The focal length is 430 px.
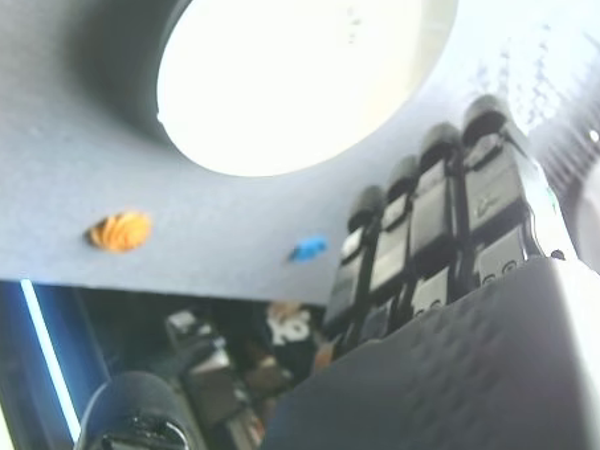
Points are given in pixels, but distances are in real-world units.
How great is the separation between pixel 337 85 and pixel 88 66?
0.16m

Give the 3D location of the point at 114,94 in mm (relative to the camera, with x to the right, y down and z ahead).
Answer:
(-97, -69, 258)

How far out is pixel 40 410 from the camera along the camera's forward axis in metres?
0.54

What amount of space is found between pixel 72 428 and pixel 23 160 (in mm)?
419

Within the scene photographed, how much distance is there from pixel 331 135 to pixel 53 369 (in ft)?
1.59

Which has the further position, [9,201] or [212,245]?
[212,245]

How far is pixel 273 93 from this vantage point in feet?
1.03

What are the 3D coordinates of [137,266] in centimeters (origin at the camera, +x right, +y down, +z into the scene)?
(-15.0, 4.0, 43.3)

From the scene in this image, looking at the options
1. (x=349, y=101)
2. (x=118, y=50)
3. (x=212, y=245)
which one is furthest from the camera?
(x=212, y=245)

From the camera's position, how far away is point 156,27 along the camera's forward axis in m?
0.23

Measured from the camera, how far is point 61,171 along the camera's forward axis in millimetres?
288

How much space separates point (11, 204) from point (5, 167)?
0.04m

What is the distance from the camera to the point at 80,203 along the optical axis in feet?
1.05

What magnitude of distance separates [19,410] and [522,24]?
66.2cm

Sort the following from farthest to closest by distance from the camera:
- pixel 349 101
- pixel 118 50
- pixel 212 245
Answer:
pixel 212 245 → pixel 349 101 → pixel 118 50

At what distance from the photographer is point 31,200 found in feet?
0.97

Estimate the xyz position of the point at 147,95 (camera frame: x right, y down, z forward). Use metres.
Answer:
(-0.084, -0.071, 0.269)

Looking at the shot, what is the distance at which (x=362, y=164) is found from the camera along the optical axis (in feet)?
1.53

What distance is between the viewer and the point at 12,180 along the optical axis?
10.86 inches

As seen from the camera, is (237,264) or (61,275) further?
(237,264)

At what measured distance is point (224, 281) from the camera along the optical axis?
0.57 metres

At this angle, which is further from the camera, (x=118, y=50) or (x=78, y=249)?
(x=78, y=249)

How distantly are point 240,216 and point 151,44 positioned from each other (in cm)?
21.6
